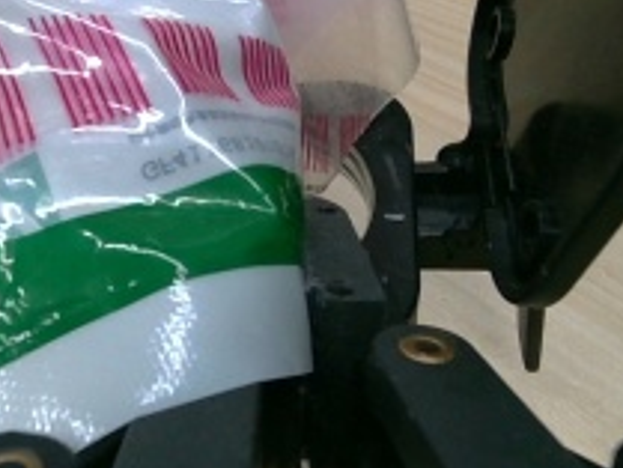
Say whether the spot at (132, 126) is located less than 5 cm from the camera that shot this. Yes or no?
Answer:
No
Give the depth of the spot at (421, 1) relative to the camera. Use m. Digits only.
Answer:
0.314
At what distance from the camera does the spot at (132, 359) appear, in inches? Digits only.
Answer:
2.7
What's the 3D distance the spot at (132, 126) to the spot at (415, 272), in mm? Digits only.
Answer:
48
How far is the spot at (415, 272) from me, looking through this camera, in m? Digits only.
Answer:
0.099
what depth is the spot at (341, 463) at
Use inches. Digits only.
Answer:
3.2
